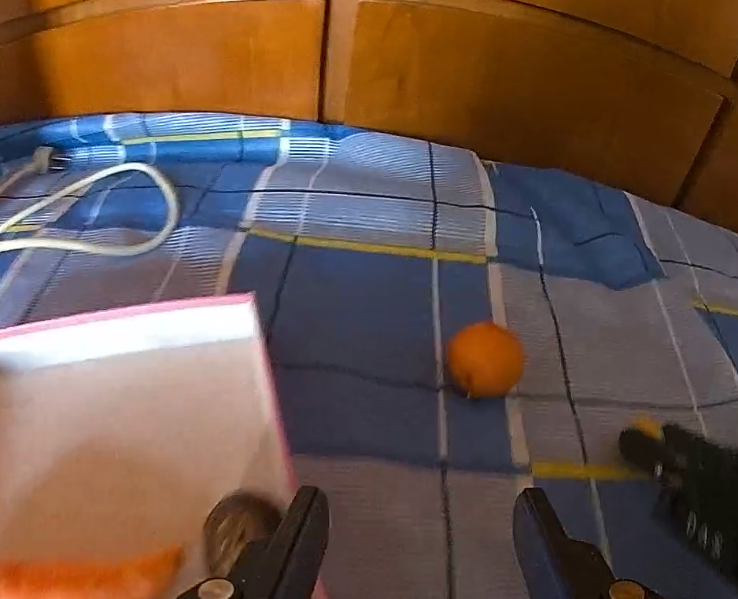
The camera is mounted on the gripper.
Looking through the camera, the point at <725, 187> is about 438 millimeters away.
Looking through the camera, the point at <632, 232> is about 381 millimeters away.
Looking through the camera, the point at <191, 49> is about 377 millimeters away.
